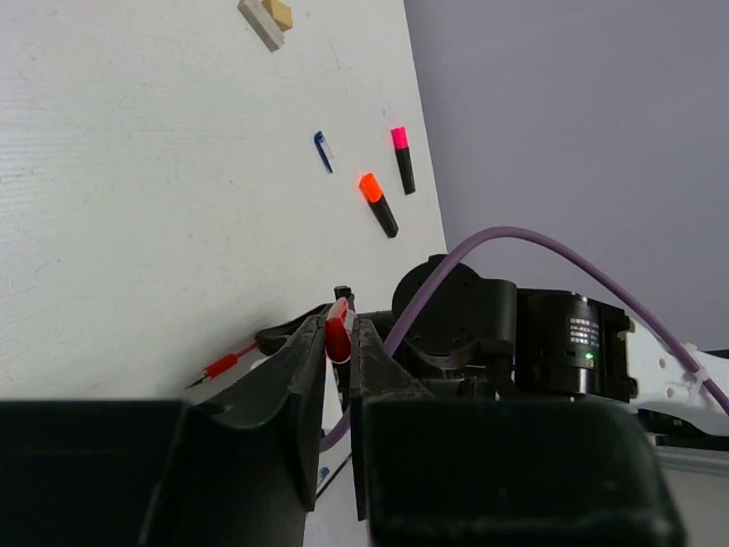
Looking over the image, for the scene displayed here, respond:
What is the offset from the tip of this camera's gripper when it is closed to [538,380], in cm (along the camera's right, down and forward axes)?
(12.6, 5.1, 14.4)

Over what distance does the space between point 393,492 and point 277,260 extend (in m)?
0.435

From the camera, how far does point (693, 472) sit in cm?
85.1

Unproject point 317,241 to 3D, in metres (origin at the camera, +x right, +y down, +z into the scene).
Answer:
(-0.045, -0.043, 0.518)

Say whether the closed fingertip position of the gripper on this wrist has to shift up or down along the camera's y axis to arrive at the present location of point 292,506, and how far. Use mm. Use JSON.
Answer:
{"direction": "down", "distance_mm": 18}

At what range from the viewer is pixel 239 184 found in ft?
1.371

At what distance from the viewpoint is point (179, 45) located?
1.207 feet

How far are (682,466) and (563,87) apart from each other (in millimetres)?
744

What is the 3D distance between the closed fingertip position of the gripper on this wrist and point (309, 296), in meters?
0.352

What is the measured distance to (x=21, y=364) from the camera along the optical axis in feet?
0.853

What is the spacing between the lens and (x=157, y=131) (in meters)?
0.346

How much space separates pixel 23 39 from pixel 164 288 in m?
0.180

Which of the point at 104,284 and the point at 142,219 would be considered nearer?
the point at 104,284

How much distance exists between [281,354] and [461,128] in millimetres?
834

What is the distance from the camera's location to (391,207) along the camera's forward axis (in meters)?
0.685

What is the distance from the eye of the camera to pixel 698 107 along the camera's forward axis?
0.677m

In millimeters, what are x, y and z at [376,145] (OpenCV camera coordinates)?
(30, -195, 657)

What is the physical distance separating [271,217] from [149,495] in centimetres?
43.6

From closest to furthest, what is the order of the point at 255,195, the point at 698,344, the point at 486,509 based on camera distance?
the point at 486,509 → the point at 255,195 → the point at 698,344

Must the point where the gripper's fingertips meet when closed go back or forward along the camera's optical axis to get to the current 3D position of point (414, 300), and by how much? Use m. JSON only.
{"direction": "forward", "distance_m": 0.115}

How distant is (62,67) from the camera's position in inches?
11.36

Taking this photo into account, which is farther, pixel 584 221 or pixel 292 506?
pixel 584 221

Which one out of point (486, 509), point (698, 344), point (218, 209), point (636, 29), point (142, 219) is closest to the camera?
point (486, 509)

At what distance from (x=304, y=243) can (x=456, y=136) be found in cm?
50.1

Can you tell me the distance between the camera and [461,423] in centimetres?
3.4

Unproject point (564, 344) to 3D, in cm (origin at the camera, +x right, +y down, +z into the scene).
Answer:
(13.7, 4.4, 29.3)

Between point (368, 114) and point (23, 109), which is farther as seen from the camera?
point (368, 114)
